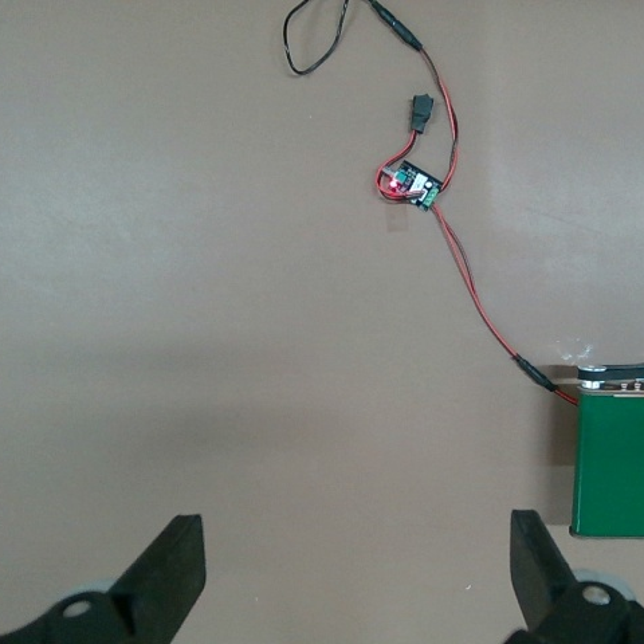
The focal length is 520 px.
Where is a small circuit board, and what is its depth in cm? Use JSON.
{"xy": [408, 180], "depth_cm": 55.2}
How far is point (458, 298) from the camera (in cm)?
57.7
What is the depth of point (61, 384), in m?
0.58
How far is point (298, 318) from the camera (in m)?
0.58
